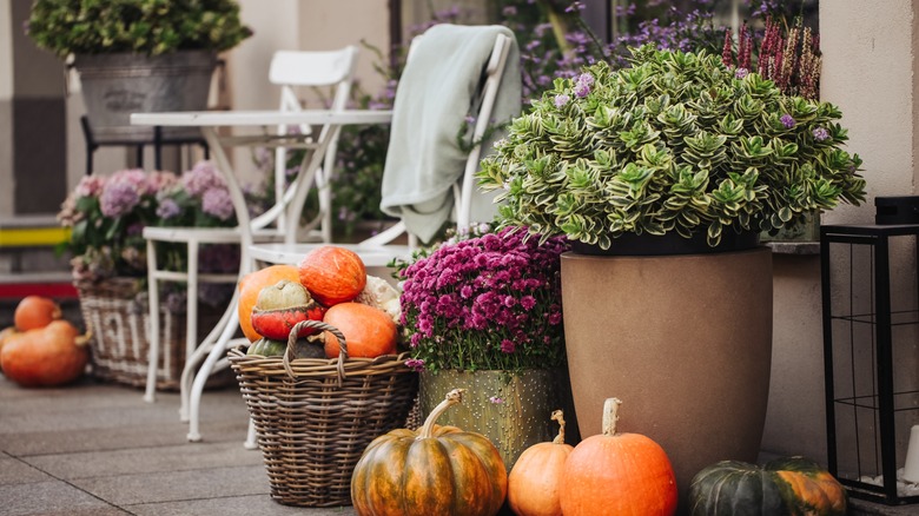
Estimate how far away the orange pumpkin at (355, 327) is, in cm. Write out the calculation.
Endpoints: (325, 335), (397, 335)
Actual size ≈ 19.7 cm
Apparent size = 397 - 325 = 72 px
Focal length ≈ 1330 px
Distance = focal length × actual size / apparent size = 1330 × 19.7 / 72 = 363.9 cm
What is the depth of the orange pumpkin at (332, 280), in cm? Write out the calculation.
Endpoints: (299, 276), (367, 276)
Actual size ≈ 19.0 cm
Apparent size = 367 - 299 = 68 px
Distance = focal length × actual size / apparent size = 1330 × 19.0 / 68 = 371.6 cm
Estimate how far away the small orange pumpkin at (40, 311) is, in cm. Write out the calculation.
Endpoints: (13, 315), (61, 315)
Actual size ≈ 21.8 cm
Apparent size = 61 - 13 = 48 px
Distance = focal length × actual size / apparent size = 1330 × 21.8 / 48 = 604.0 cm
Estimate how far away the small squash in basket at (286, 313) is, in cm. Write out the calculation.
Endpoints: (252, 327), (310, 294)
Actual size ≈ 18.4 cm
Apparent size = √((310 - 252)² + (327 - 294)²) = 67 px
Distance = focal length × actual size / apparent size = 1330 × 18.4 / 67 = 365.3 cm
